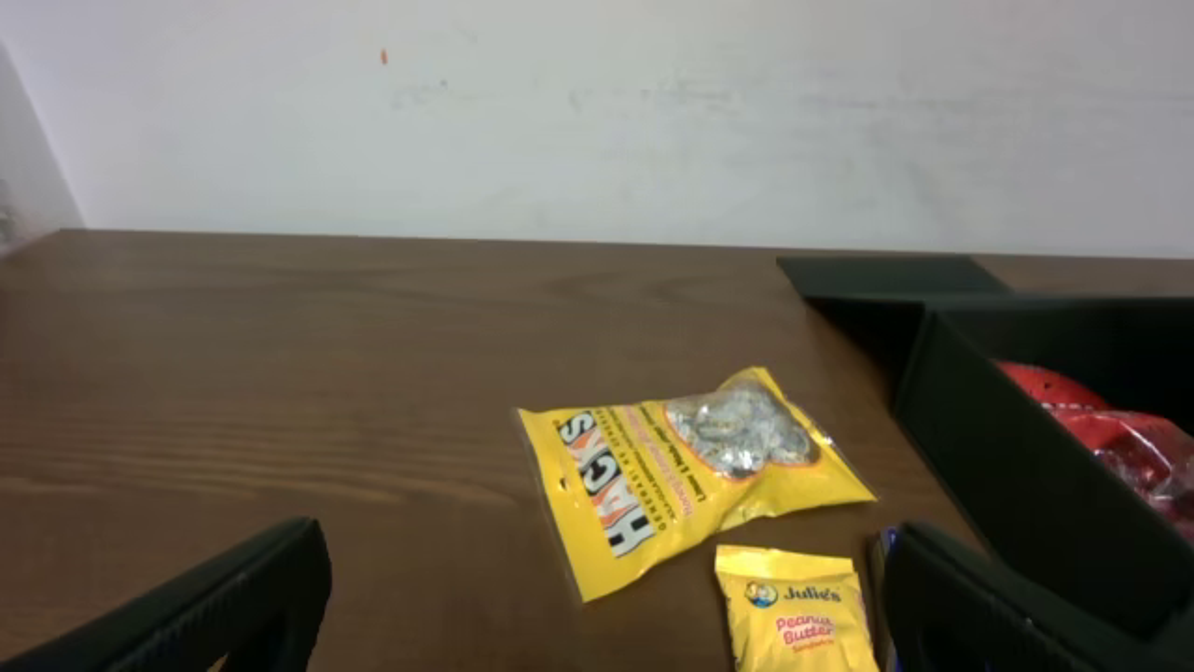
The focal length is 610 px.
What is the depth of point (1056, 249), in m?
0.63
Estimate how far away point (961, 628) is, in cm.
7.6
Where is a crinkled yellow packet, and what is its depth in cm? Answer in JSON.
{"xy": [661, 469], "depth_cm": 30.0}
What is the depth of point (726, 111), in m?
0.57
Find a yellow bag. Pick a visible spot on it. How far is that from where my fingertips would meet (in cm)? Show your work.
Where the fingertips would meet: pixel (596, 551), depth ≈ 9.5 cm
Yellow bag: pixel (793, 594), depth ≈ 25.4 cm
Forward = object depth - fingertip depth = 25.4 - 9.5 = 15.9 cm
Right of the fingertips ≈ 8.1 cm
Down from the fingertips ≈ 7.5 cm
Distance = sqrt(forward^2 + right^2 + down^2) = sqrt(15.9^2 + 8.1^2 + 7.5^2) = 19.4 cm
